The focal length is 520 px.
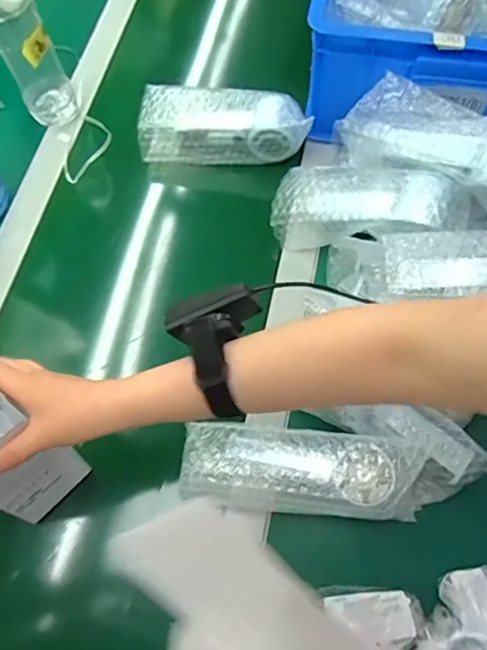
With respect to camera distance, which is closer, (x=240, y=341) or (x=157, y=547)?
(x=157, y=547)

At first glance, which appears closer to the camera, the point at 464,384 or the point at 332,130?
the point at 464,384

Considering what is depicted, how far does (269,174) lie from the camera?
0.677 meters

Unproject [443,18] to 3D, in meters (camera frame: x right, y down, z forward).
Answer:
(0.225, -0.345, 0.583)

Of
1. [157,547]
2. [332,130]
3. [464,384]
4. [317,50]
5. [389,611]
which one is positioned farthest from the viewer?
[332,130]

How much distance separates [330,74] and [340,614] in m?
0.548

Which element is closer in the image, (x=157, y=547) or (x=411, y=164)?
(x=157, y=547)

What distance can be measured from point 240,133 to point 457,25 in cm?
27.5

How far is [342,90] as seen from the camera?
59.6 cm

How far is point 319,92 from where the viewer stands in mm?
610

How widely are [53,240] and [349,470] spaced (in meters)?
0.573

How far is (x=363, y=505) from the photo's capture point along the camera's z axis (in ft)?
1.441

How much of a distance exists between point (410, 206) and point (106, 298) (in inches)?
28.79

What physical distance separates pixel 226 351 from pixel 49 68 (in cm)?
50.3

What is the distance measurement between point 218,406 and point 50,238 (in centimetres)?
53.1

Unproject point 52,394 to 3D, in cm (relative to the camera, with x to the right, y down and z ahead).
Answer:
(-14.1, 5.1, 38.1)

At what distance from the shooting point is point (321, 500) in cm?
43.8

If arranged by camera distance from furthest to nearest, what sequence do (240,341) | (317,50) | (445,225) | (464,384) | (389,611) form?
(317,50)
(445,225)
(389,611)
(240,341)
(464,384)

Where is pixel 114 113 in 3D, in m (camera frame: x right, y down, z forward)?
(-0.321, -0.525, 1.284)

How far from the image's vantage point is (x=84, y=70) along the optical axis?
72.6 cm

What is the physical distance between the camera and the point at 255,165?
668mm

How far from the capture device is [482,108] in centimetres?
59.1

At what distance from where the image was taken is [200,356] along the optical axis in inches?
14.09
